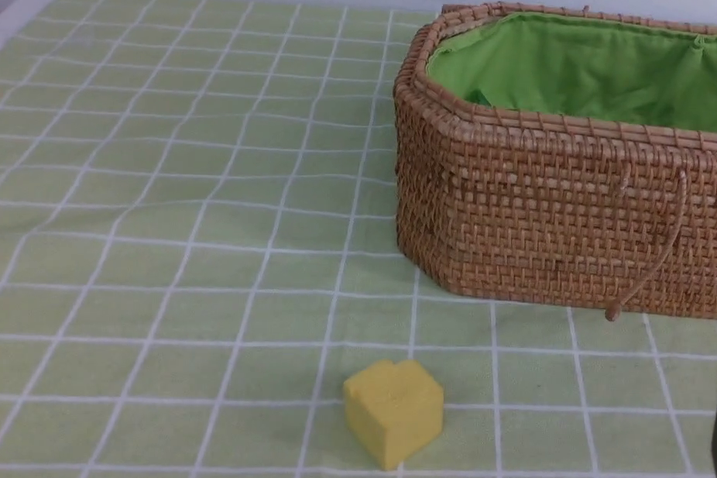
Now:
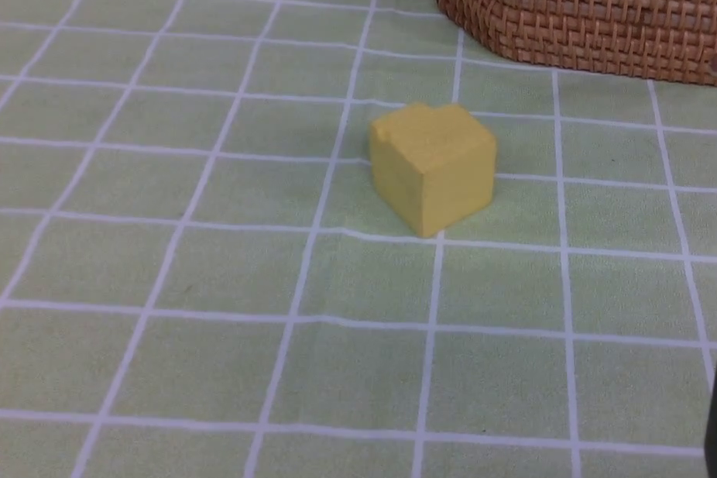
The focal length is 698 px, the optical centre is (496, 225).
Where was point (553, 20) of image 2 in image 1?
[488, 268]
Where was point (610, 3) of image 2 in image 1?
[531, 257]
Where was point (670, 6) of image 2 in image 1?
[577, 259]
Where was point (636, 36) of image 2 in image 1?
[554, 278]
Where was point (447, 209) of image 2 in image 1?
[405, 447]
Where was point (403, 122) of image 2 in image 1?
[370, 381]
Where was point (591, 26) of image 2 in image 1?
[518, 272]
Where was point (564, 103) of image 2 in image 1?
[500, 333]
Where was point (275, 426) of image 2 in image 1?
out of view
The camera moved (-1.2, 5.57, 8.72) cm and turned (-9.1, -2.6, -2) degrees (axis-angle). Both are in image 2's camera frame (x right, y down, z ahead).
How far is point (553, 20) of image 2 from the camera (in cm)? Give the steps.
In image 1: (488, 268)
Lens distortion: small
Without the rotation = (488, 268) rotated by (9.1, 2.6, 2) degrees = (520, 157)
Parallax in y = 157 - 20 = 137 px
Pixels from centre = 157 - 225 = -68 px
Depth = (focal length * move down - pixels from centre * move ahead) / parallax = (698 * 5.57 - (-68) * 8.72) / 137 = (3887.86 - (-592.96)) / 137 = 4480.82 / 137 = 32.7 cm
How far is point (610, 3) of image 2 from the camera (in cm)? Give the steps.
In image 1: (531, 257)
Lens distortion: small
Without the rotation = (531, 257) rotated by (9.1, 2.6, 2) degrees = (564, 147)
Parallax in y = 147 - 3 = 144 px
Pixels from centre = 147 - 225 = -78 px
Depth = (focal length * move down - pixels from centre * move ahead) / parallax = (698 * 5.57 - (-78) * 8.72) / 144 = (3887.86 - (-680.16)) / 144 = 4568.02 / 144 = 31.7 cm
